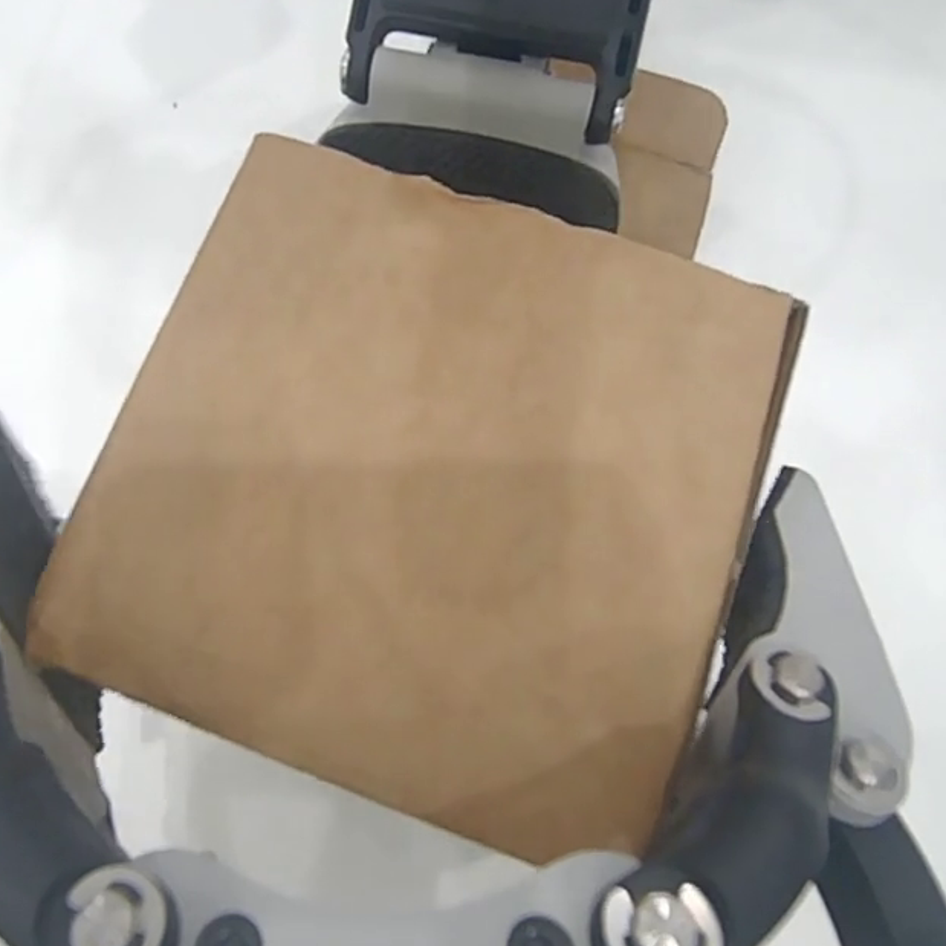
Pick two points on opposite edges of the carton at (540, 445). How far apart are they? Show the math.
Actual size ≈ 8.2 cm
Opposite edges: (176, 297), (750, 531)
Size in pixels = √((750 − 176)² + (531 − 297)²) = 620 px
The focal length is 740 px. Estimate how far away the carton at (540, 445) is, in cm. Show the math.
Distance = focal length × actual size ÷ size in pixels = 740 × 8.2 ÷ 620 = 9.8 cm
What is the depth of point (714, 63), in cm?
20.2
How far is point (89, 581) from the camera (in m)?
0.090
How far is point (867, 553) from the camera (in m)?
0.163
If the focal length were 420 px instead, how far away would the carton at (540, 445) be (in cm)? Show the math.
Distance = focal length × actual size ÷ size in pixels = 420 × 8.2 ÷ 620 = 5.6 cm
